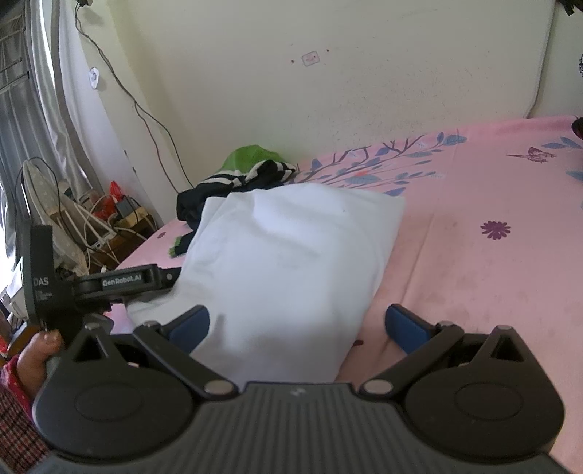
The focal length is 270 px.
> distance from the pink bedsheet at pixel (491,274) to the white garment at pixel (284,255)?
5.2 inches
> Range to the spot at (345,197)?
6.6 inches
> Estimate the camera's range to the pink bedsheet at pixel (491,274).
5.7 inches
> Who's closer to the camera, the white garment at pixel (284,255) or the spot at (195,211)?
the white garment at pixel (284,255)
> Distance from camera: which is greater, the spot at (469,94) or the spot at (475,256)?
the spot at (469,94)
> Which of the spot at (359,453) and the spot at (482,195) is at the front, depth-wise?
the spot at (359,453)
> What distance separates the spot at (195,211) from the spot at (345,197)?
12.3 inches
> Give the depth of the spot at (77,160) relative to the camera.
30.1 inches
